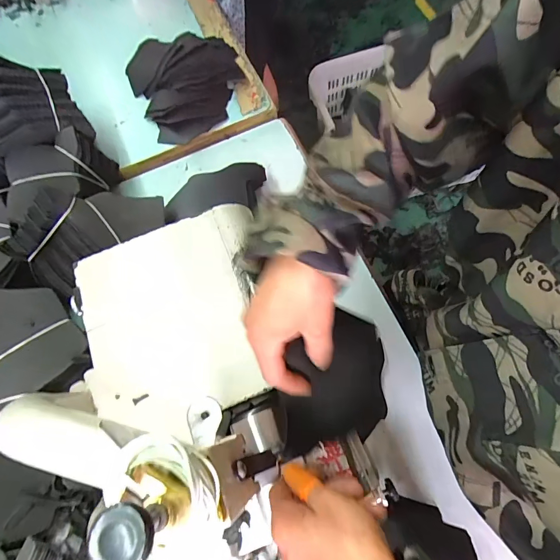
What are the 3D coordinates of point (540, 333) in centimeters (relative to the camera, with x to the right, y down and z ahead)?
(18.4, 3.7, 25.6)

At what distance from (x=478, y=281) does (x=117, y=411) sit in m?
0.39

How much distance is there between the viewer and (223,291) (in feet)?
1.31

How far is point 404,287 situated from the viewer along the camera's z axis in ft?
1.86

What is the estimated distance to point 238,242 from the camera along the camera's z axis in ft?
1.37

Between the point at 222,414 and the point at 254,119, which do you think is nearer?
the point at 222,414

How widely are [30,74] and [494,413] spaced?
27.79 inches

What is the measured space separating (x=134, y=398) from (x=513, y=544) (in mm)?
390

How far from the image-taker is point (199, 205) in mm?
568

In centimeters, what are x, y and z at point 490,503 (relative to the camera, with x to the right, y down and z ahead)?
(20.9, 22.2, 36.0)

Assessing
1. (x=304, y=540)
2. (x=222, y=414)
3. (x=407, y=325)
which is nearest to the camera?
(x=304, y=540)

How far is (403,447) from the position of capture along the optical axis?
1.527ft

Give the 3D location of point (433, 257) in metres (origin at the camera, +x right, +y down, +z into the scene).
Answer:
(0.592, -0.085, 1.398)

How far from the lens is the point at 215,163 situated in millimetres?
637

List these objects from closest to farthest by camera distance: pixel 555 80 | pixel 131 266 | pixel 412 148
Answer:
pixel 555 80 < pixel 412 148 < pixel 131 266

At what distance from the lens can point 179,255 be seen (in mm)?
419

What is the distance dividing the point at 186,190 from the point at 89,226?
159mm

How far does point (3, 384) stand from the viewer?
15.08 inches

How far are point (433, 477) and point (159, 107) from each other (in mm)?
710

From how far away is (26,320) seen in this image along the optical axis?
0.42 metres

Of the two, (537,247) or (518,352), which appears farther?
(518,352)

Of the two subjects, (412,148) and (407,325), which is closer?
(412,148)

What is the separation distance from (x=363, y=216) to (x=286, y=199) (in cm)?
5.9
